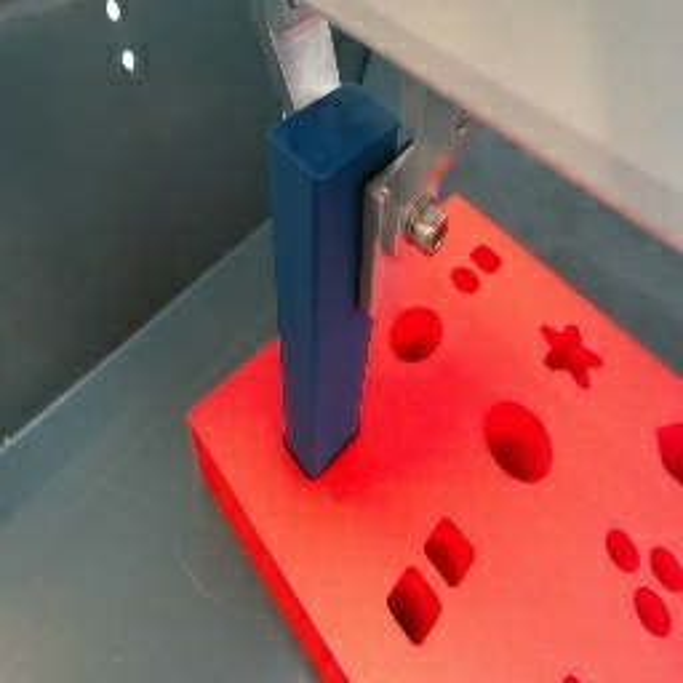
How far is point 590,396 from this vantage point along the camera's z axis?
9.26 inches

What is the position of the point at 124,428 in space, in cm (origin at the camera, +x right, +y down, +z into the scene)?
(-12.7, 3.9, 25.0)

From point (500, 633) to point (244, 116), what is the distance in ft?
0.95

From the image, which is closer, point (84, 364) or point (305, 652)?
point (305, 652)

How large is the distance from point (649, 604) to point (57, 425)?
318mm

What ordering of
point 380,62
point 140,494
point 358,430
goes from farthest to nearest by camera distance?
point 380,62, point 140,494, point 358,430

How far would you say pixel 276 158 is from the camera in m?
0.12

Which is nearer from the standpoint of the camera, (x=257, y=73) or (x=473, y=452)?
(x=473, y=452)

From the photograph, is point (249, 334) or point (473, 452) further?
point (249, 334)

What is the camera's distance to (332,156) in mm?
110

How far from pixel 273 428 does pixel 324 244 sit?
0.348ft

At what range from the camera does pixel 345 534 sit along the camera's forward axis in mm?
184

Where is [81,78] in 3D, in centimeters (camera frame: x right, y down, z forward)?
(-13.6, -10.6, 22.2)

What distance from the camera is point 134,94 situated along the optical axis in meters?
0.24

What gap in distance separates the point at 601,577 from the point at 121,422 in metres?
0.26

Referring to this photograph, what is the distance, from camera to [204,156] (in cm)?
29.2

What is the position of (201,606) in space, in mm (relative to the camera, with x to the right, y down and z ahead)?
(-67, 100, 208)

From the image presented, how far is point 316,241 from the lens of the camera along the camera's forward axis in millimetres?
117

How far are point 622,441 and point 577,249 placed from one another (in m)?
0.15

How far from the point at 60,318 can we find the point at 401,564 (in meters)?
0.22

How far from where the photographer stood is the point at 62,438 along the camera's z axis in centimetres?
24.3

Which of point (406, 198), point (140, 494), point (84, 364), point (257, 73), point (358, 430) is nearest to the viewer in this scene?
point (406, 198)

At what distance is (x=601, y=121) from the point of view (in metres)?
0.06
